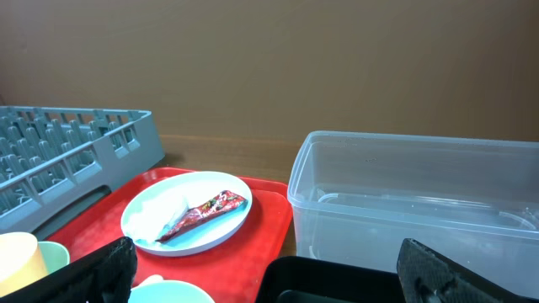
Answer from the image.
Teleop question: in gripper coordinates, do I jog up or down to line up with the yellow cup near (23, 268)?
down
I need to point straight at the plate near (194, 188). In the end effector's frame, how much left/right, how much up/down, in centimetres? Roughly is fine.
left: 13 cm / down: 18 cm
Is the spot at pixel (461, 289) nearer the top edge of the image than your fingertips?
no
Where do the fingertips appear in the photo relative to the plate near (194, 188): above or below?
below
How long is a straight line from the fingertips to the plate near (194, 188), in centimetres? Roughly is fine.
39 cm
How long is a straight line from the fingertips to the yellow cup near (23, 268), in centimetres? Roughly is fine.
25 cm
